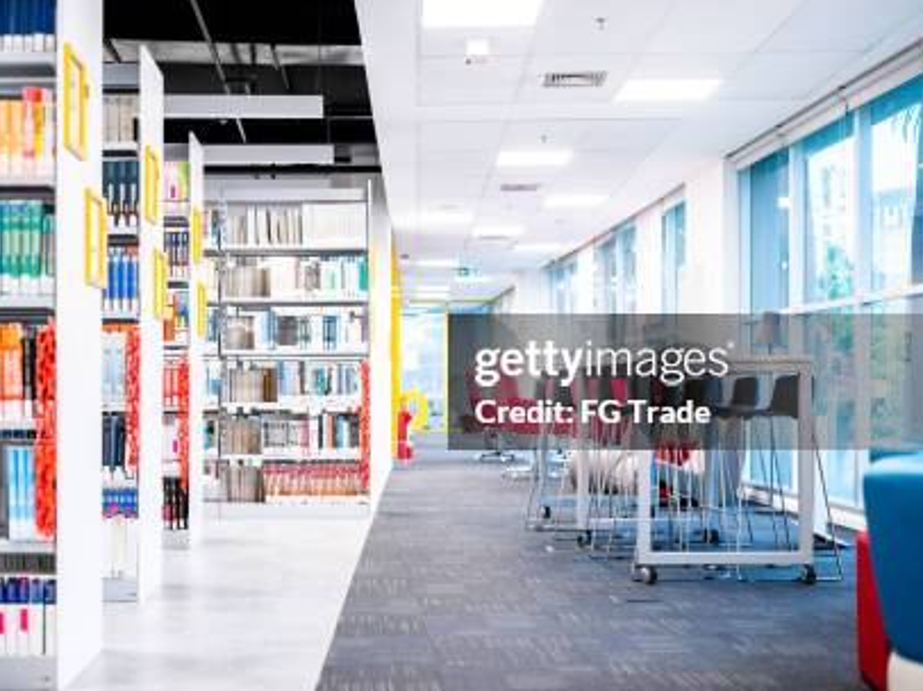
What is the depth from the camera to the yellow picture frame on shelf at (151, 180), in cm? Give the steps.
Edge pixels: (151, 147), (151, 221)
Real size parallel to the image plane: about 36.6 cm
Size in pixels = 221 - 147 = 74 px
Focal length: about 1530 px
Distance = focal length * real size / size in pixels = 1530 * 36.6 / 74 = 756.7 cm
